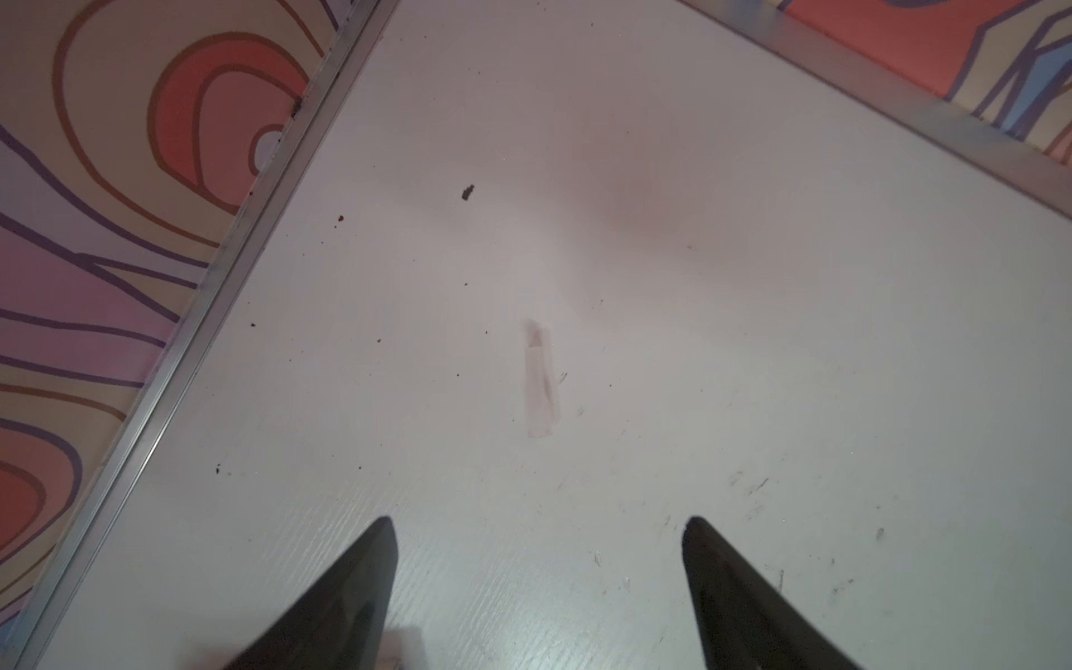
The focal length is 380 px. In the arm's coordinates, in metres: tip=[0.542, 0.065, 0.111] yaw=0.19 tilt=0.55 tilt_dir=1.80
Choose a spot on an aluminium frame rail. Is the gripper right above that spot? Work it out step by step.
Aluminium frame rail: at (173, 348)
Going straight down, the gripper lands at: (543, 453)
Offset right in the picture ≈ -0.244 m
Offset up in the picture ≈ 0.053 m
Picture right, in the arm's axes = (cos(yaw), sin(yaw)) = (cos(0.19), sin(0.19)) = (0.982, 0.189)
Picture up, in the arm's axes = (-sin(yaw), cos(yaw)) = (-0.189, 0.982)
Move = offset right * picture right + offset up * picture up = -0.244 * (0.982, 0.189) + 0.053 * (-0.189, 0.982) = (-0.250, 0.006) m
Target = tip + move = (0.542, 0.065) + (-0.250, 0.006) = (0.292, 0.071) m
Distance to move = sqrt((-0.250)^2 + 0.006^2) = 0.250 m
Lined up (within 0.02 m)? 0.250 >= 0.02, so no
